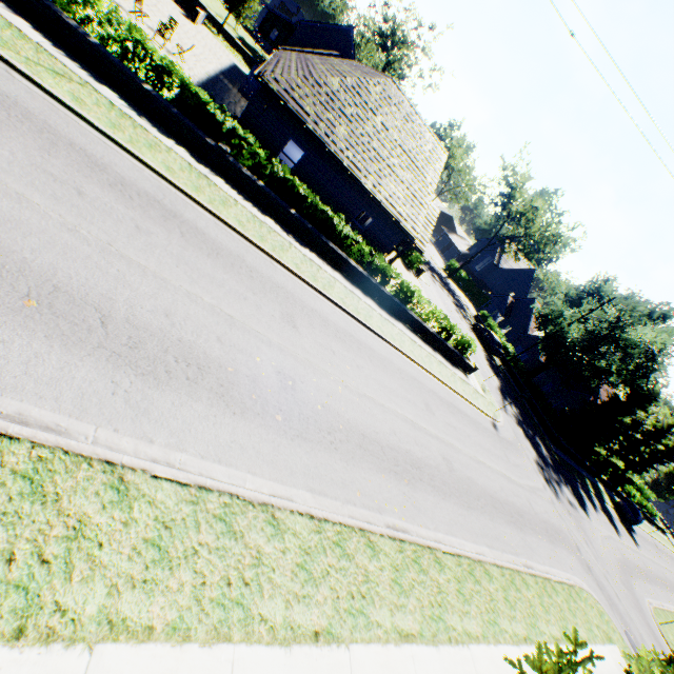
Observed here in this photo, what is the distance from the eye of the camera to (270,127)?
50.8 ft

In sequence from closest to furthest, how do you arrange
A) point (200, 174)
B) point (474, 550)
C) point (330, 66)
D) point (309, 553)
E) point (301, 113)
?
point (309, 553)
point (474, 550)
point (200, 174)
point (301, 113)
point (330, 66)

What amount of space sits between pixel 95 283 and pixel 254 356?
3.64 metres

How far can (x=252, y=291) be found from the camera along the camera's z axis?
10352 mm

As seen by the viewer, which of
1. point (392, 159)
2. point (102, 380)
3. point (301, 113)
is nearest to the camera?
point (102, 380)

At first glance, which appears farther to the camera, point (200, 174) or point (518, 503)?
point (518, 503)

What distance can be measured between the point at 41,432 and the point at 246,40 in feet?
211

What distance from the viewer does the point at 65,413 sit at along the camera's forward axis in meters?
4.88

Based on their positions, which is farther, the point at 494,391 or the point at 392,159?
the point at 494,391

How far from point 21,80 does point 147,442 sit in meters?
10.0

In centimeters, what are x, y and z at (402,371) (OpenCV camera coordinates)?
(303, 158, 1551)

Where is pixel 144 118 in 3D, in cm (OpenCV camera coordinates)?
(-673, -765, 1180)

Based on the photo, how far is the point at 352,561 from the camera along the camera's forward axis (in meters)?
6.85

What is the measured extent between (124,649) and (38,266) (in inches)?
232

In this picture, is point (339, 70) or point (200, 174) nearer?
point (200, 174)

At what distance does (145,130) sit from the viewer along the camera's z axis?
11.4 metres

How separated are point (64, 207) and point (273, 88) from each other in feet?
36.4

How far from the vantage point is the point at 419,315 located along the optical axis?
20719 millimetres

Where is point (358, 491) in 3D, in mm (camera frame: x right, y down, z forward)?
(540, 3859, 8430)

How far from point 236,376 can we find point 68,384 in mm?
3156

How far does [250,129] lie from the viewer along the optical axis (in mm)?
15430

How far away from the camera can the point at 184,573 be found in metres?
4.67

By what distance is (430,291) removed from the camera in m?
33.9
